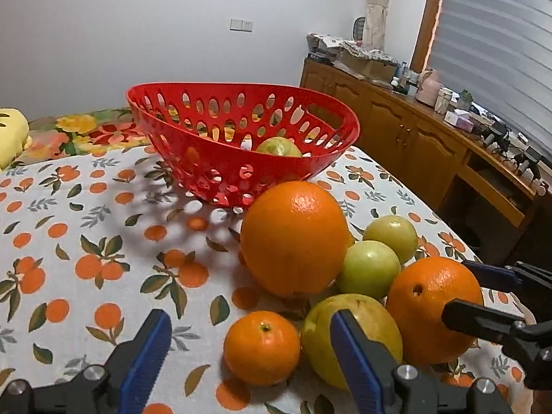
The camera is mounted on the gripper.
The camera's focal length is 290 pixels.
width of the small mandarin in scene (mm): 45
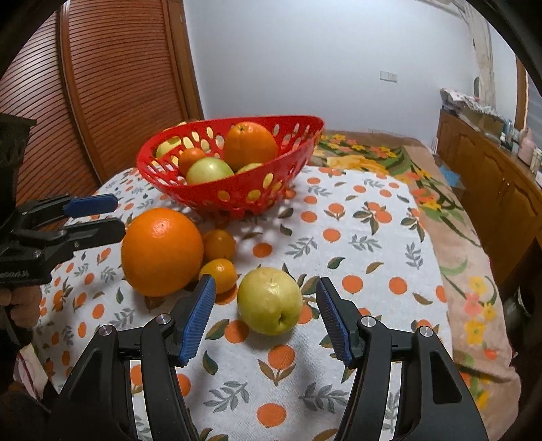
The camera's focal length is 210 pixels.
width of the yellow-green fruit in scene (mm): 48
